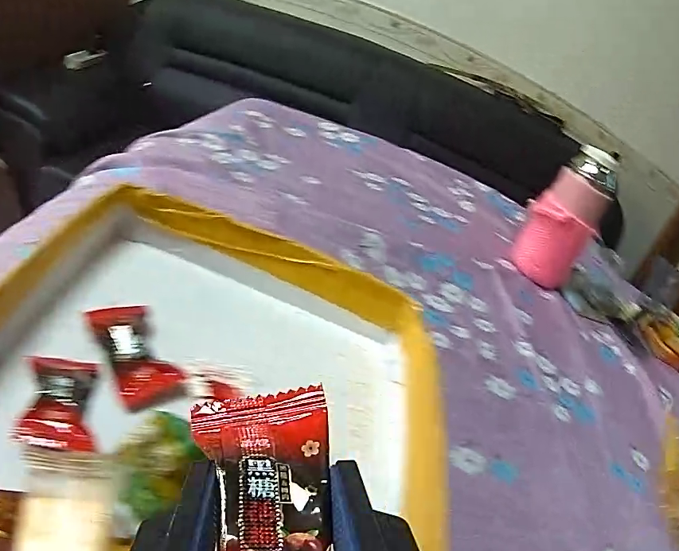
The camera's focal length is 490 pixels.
camera distance the surface at column 538, row 294 minus the yellow-rimmed box at column 419, row 383 (millimetres)	272
the black sofa at column 296, row 73 camera depth (millimetres)	1468
measured depth of the red brown-sugar candy at column 266, row 463 (millimetres)	118
the surface at column 410, row 195 z distance from camera (millimetres)	644
distance from camera to the surface at column 454, row 77 (millimetres)	1566
the surface at column 285, row 20 to the surface at column 83, row 350 depth separation (millimetres)	1238
Distance (the yellow-rimmed box at column 419, row 383, the red brown-sugar candy at column 266, row 463) (millimetres)	178
